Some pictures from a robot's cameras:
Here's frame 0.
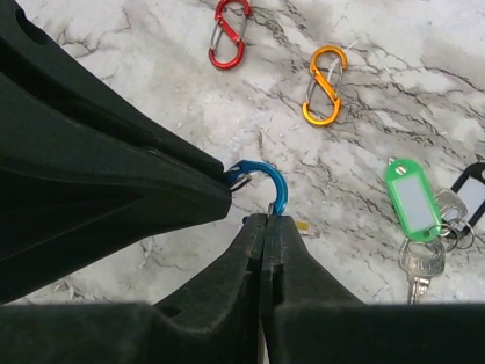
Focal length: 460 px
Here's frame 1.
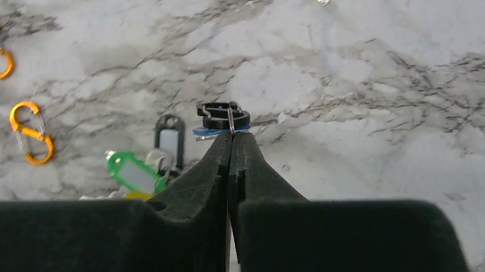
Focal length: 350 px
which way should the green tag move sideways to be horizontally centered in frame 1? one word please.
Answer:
right
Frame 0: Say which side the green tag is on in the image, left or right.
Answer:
right
